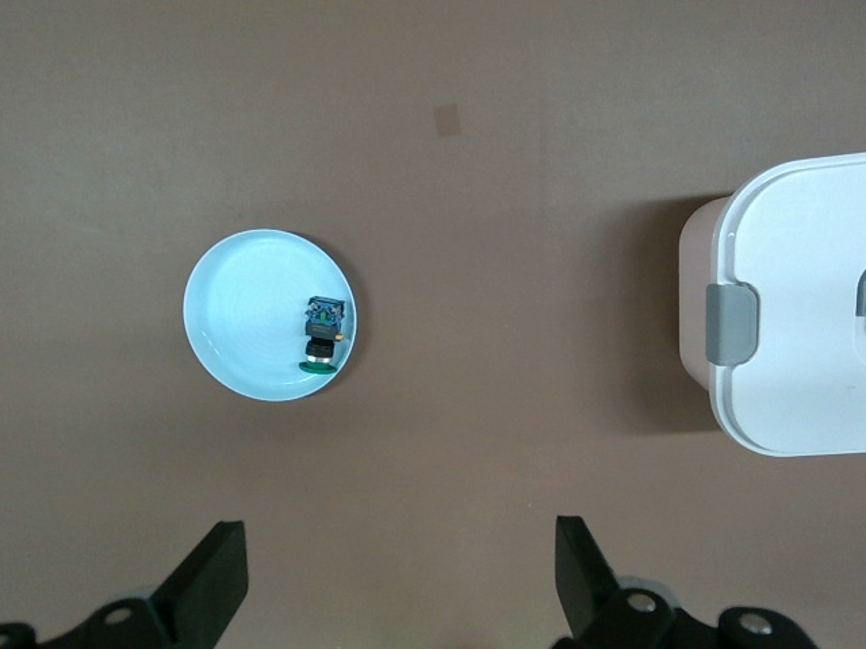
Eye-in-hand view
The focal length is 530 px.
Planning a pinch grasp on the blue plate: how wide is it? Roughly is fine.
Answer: 19 centimeters
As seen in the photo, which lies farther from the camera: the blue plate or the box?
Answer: the blue plate
